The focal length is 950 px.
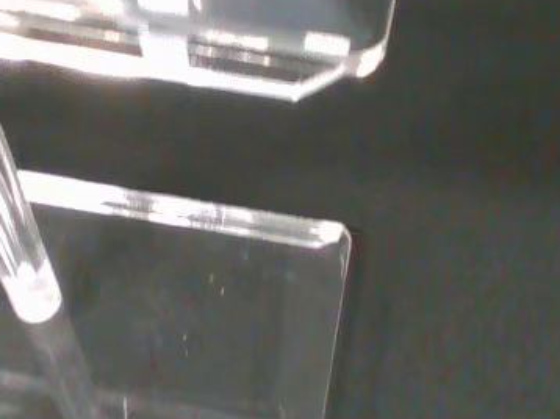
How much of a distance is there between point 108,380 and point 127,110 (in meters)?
0.114

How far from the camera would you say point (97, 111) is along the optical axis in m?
0.371

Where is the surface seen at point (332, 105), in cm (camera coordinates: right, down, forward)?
(2.1, -4.1, 37.5)

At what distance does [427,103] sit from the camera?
37.7 centimetres

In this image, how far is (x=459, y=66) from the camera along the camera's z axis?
1.271 feet

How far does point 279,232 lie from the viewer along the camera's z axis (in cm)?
34.1

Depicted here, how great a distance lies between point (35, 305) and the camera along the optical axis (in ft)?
1.014

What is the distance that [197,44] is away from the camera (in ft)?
0.473

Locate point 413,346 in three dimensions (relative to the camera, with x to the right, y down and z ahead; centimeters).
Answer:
(4.5, 4.6, 32.0)

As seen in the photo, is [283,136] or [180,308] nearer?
[180,308]

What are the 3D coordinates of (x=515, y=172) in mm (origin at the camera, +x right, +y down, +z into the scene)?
(88, -14, 359)

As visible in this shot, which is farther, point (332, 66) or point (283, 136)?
point (283, 136)

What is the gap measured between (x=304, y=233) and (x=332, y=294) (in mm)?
26

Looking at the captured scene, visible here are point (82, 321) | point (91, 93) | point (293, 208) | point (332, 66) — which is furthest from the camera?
point (91, 93)

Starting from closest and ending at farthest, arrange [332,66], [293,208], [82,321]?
[332,66]
[82,321]
[293,208]

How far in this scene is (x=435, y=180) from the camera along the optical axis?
1.171ft

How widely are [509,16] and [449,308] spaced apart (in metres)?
0.142

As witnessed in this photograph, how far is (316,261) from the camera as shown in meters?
0.335

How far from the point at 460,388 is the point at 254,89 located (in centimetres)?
19.3

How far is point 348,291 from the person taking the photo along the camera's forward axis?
33.0cm

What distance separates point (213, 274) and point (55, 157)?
0.080 meters

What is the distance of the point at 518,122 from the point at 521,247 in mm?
57
